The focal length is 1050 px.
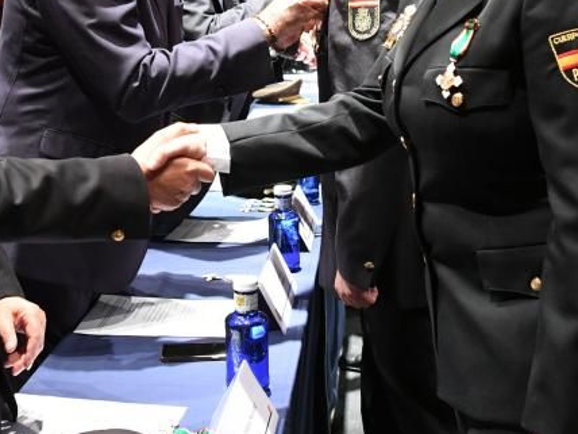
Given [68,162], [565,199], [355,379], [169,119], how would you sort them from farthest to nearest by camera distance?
[355,379] → [169,119] → [68,162] → [565,199]

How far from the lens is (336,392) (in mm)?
3563

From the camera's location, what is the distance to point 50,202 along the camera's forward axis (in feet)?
4.77

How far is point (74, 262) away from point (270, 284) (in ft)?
1.26

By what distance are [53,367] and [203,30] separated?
139 centimetres

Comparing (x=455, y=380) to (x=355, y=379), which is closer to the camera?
(x=455, y=380)

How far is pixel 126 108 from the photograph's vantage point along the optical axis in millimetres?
1982

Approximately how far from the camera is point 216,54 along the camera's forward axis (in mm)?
2075

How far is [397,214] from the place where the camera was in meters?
2.17

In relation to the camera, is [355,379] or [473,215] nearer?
[473,215]

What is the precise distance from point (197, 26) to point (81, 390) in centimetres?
150

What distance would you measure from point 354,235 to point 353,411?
4.66 feet

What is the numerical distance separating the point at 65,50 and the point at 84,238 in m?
0.60

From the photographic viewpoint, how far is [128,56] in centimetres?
194

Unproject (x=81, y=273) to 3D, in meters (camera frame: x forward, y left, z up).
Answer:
(2.06, 0.40, -0.11)

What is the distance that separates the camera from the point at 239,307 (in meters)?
1.79

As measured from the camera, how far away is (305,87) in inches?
211

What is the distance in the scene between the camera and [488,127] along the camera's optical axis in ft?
4.44

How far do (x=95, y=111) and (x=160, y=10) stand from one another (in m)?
0.30

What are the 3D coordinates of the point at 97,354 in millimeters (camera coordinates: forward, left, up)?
(1897, 339, -243)

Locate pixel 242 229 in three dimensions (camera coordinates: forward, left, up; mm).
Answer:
(2718, 120, -30)

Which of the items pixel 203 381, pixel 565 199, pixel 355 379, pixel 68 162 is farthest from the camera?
pixel 355 379

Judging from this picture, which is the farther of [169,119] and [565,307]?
[169,119]
